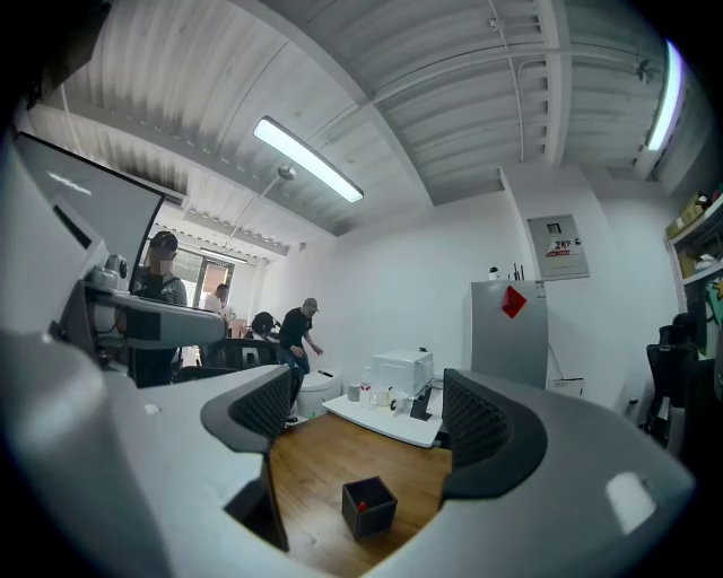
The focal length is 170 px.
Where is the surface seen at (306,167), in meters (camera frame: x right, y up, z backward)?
(-0.475, 0.983, -1.201)

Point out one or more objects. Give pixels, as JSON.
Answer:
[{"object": "pen holder", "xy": [369, 507]}]

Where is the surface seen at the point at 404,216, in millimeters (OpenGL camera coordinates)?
(521, 901, -2058)

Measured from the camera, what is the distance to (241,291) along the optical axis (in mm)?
3871

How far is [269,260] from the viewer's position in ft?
14.109

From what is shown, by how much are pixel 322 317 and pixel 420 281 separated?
156.0 cm

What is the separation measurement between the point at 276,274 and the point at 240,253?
4.174 ft

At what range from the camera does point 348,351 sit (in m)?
2.127

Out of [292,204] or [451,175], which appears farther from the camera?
[292,204]

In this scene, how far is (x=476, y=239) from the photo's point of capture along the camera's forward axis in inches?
58.60

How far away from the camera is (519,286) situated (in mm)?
817

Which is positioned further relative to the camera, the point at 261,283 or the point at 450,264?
the point at 261,283

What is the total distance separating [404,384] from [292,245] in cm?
362.9

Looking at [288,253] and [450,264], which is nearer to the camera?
[450,264]

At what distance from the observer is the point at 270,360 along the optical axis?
66.5 centimetres

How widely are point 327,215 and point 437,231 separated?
165.4 centimetres

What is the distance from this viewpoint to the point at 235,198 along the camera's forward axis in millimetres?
2028

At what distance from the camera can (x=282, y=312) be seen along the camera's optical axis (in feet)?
10.819
